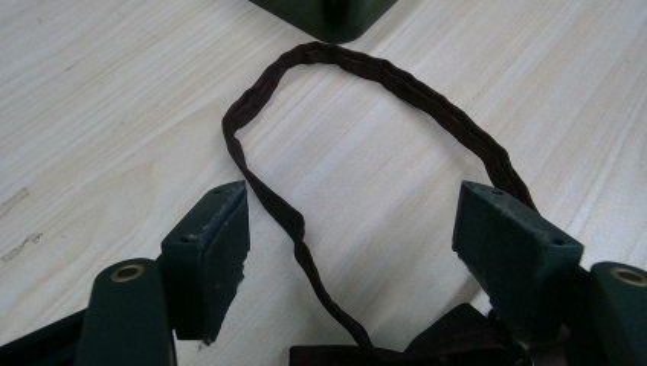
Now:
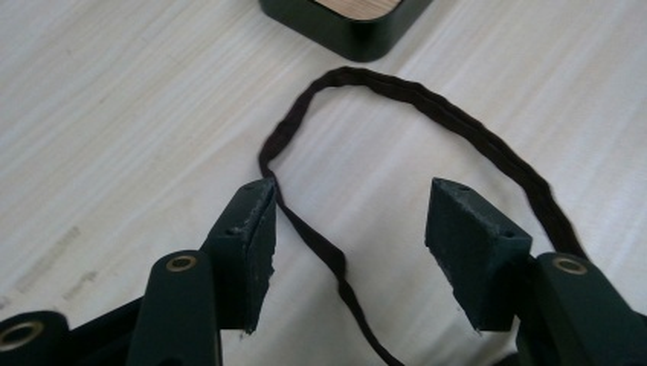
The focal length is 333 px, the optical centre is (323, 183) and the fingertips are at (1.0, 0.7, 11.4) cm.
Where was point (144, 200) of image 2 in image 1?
[102, 164]
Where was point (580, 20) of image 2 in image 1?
[540, 17]
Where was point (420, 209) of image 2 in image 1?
[383, 180]
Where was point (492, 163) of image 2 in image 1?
[455, 139]
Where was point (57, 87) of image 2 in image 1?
[23, 53]
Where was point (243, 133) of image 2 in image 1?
[211, 103]
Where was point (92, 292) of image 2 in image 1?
[34, 253]
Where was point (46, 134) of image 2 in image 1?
[5, 97]
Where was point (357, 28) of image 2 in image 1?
[329, 8]
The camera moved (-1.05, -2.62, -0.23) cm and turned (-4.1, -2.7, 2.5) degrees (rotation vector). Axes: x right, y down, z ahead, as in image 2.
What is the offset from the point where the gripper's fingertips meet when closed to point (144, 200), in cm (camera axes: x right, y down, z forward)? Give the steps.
Same point in image 1: (102, 164)
Lens distortion: small
With the camera's turn undone = (102, 164) rotated by (4.1, 2.7, -2.5) degrees = (122, 150)
Disparity in y = 150 - 200 = -50 px
Pixels from centre = 150 - 183 = -33 px
Depth = (focal length * move down - pixels from centre * move ahead) / disparity = (333 * (-2.62) - (-33) * (-0.23)) / (-50) = (-872.46 - 7.59) / (-50) = -880.05 / (-50) = 17.6 cm
Right of the camera = (x - centre x) * depth / focal length = (144 - 323) * 17.6 / 333 = -9.5 cm
Down from the camera = (y - centre y) * depth / focal length = (200 - 183) * 17.6 / 333 = 0.9 cm
From the fingertips = (right, down, depth) - fingertips = (-9.5, 0.9, 17.6) - (1.0, 0.7, 11.4) = (-10.5, 0.2, 6.2) cm
Between the fingers? no
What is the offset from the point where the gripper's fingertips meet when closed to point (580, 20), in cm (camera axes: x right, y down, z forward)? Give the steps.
Same point in image 1: (540, 17)
Lens distortion: small
With the camera's turn undone = (540, 17) rotated by (4.1, 2.7, -2.5) degrees = (564, -31)
Disparity in y = -31 - 20 = -51 px
Pixels from centre = -31 - 183 = -214 px
Depth = (focal length * move down - pixels from centre * move ahead) / disparity = (333 * (-2.62) - (-214) * (-0.23)) / (-51) = (-872.46 - 49.22) / (-51) = -921.68 / (-51) = 18.1 cm
Right of the camera: about 14.1 cm
Down from the camera: about -9.0 cm
From the fingertips = (right, down, depth) - fingertips = (14.1, -9.0, 18.1) - (1.0, 0.7, 11.4) = (13.1, -9.7, 6.7) cm
Between the fingers? no
